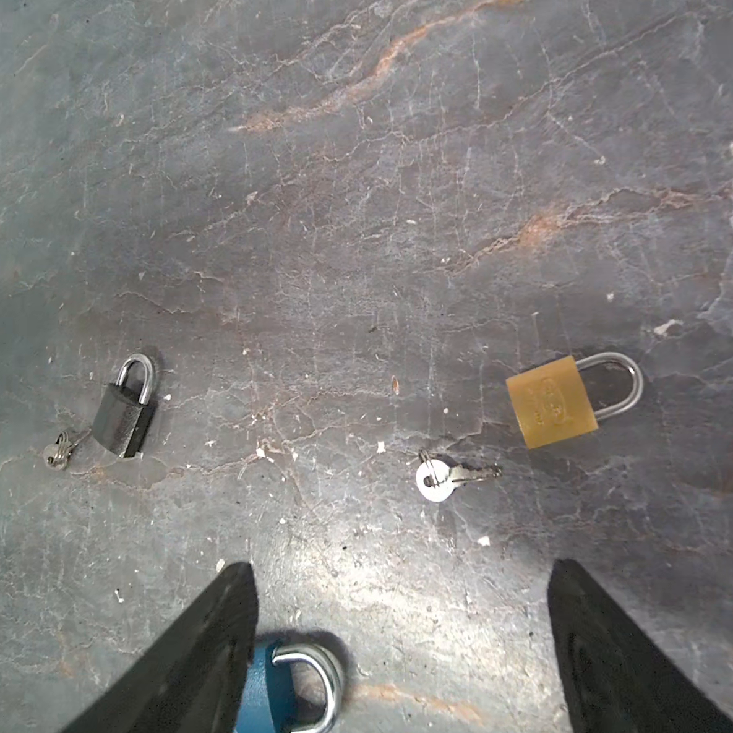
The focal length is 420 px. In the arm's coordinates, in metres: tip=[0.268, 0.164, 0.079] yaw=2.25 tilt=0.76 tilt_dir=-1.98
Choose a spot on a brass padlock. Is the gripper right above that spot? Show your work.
Brass padlock: at (552, 406)
Where the gripper would land: (472, 531)
Offset right in the picture ≈ 0.032 m
Offset up in the picture ≈ 0.043 m
Picture right, in the arm's axes = (cos(yaw), sin(yaw)) = (cos(2.25), sin(2.25)) = (-0.628, 0.778)
Picture up, in the arm's axes = (-sin(yaw), cos(yaw)) = (-0.778, -0.628)
Move = offset right × picture right + offset up × picture up = 0.032 × (-0.628, 0.778) + 0.043 × (-0.778, -0.628) = (-0.054, -0.002) m
New position = tip + move = (0.268, 0.164) + (-0.054, -0.002) = (0.214, 0.162) m
Distance to move = √((-0.054)² + (-0.002)²) = 0.054 m
Lined up (within 0.02 m)? 0.054 ≥ 0.02, so no
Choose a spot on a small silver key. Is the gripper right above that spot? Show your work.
Small silver key: at (69, 439)
Where the gripper would land: (472, 531)
Offset right in the picture ≈ -0.252 m
Offset up in the picture ≈ 0.033 m
Picture right, in the arm's axes = (cos(yaw), sin(yaw)) = (cos(2.25), sin(2.25)) = (-0.628, 0.778)
Picture up, in the arm's axes = (-sin(yaw), cos(yaw)) = (-0.778, -0.628)
Move = offset right × picture right + offset up × picture up = -0.252 × (-0.628, 0.778) + 0.033 × (-0.778, -0.628) = (0.133, -0.217) m
New position = tip + move = (0.268, 0.164) + (0.133, -0.217) = (0.401, -0.053) m
Distance to move = √(0.133² + (-0.217)²) = 0.255 m
Lined up (within 0.02 m)? 0.255 ≥ 0.02, so no
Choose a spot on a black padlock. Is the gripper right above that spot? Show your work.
Black padlock: at (122, 415)
Where the gripper would land: (472, 531)
Offset right in the picture ≈ -0.188 m
Offset up in the picture ≈ 0.045 m
Picture right, in the arm's axes = (cos(yaw), sin(yaw)) = (cos(2.25), sin(2.25)) = (-0.628, 0.778)
Picture up, in the arm's axes = (-sin(yaw), cos(yaw)) = (-0.778, -0.628)
Move = offset right × picture right + offset up × picture up = -0.188 × (-0.628, 0.778) + 0.045 × (-0.778, -0.628) = (0.083, -0.175) m
New position = tip + move = (0.268, 0.164) + (0.083, -0.175) = (0.351, -0.011) m
Distance to move = √(0.083² + (-0.175)²) = 0.194 m
Lined up (within 0.02 m)? 0.194 ≥ 0.02, so no
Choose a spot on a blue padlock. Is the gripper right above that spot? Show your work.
Blue padlock: at (267, 717)
Where the gripper would land: (472, 531)
Offset right in the picture ≈ -0.081 m
Offset up in the picture ≈ -0.068 m
Picture right, in the arm's axes = (cos(yaw), sin(yaw)) = (cos(2.25), sin(2.25)) = (-0.628, 0.778)
Picture up, in the arm's axes = (-sin(yaw), cos(yaw)) = (-0.778, -0.628)
Move = offset right × picture right + offset up × picture up = -0.081 × (-0.628, 0.778) + (-0.068) × (-0.778, -0.628) = (0.104, -0.020) m
New position = tip + move = (0.268, 0.164) + (0.104, -0.020) = (0.372, 0.144) m
Distance to move = √(0.104² + (-0.020)²) = 0.106 m
Lined up (within 0.02 m)? 0.106 ≥ 0.02, so no
